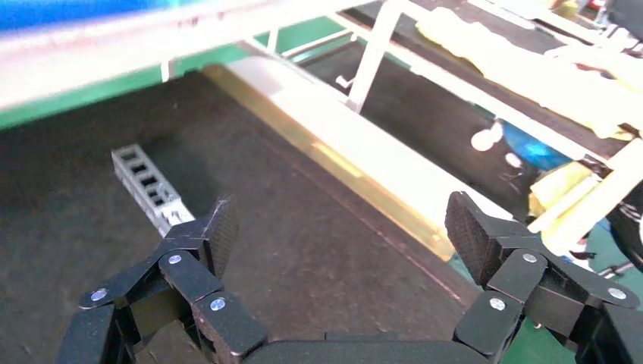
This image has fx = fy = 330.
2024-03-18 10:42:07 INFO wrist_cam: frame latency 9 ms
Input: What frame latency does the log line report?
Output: The log line reports a frame latency of 9 ms.
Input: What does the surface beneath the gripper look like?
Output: It is a dark, flat surface with a few marks on it.
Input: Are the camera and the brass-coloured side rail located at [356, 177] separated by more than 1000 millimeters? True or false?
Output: false
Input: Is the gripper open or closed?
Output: It is open.
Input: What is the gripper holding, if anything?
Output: Nothing.
